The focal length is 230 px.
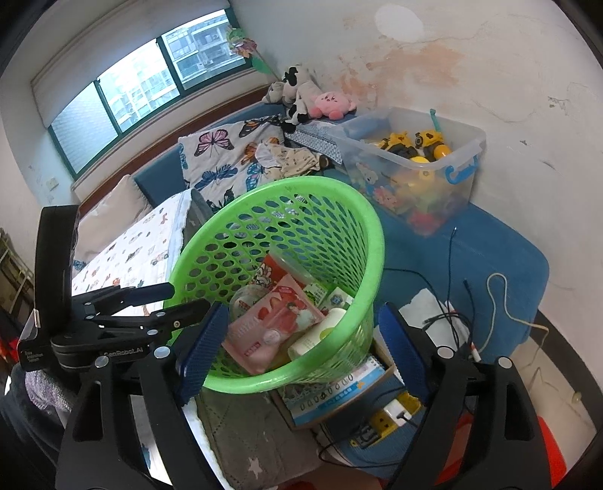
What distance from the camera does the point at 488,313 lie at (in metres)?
0.375

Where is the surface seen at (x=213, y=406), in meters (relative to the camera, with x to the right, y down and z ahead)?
(-0.091, 0.167, 0.181)

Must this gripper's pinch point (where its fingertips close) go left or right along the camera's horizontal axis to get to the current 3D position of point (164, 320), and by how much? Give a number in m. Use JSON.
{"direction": "left", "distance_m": 0.098}

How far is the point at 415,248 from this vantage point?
0.571 meters

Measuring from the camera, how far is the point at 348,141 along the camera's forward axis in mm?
609

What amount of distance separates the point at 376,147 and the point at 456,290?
1.290 ft

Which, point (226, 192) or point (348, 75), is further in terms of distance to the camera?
point (226, 192)

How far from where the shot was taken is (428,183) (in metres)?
0.480

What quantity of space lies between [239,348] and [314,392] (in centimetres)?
22.0

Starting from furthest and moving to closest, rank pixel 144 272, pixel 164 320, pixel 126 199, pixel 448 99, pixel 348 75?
pixel 126 199 > pixel 348 75 > pixel 448 99 > pixel 144 272 > pixel 164 320

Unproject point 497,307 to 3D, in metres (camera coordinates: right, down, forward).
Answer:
(0.436, 0.144, 0.370)

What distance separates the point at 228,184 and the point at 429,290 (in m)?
0.986

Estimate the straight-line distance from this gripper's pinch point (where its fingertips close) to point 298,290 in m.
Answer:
0.176

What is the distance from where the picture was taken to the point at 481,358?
323mm

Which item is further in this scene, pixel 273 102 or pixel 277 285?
pixel 273 102

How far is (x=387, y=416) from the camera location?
31.1 centimetres

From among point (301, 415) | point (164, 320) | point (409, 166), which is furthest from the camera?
point (409, 166)

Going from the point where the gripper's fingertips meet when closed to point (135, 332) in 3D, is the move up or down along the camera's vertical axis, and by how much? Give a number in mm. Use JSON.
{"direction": "down", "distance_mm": 19}

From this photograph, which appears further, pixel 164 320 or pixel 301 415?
pixel 301 415

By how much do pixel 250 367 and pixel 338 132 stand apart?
71.3 centimetres

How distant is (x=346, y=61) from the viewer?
77.3 cm

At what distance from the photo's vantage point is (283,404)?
0.355 meters

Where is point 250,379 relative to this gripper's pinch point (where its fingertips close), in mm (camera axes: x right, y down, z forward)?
(-41, 66, 21)

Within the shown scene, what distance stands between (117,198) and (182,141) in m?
0.500

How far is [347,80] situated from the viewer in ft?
2.829

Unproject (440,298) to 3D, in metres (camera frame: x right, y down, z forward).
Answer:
(0.313, 0.126, 0.453)

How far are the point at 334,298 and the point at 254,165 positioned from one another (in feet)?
2.918
